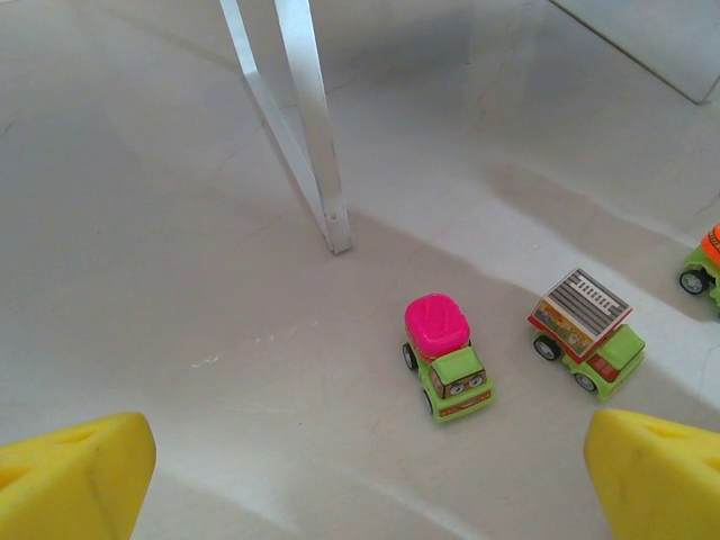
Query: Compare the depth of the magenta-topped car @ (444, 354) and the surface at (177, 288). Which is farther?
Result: The surface at (177, 288).
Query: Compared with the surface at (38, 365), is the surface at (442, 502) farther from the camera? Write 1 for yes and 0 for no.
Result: 0
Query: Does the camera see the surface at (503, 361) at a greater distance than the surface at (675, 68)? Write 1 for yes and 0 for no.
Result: 0
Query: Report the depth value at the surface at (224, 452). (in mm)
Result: About 203 mm.
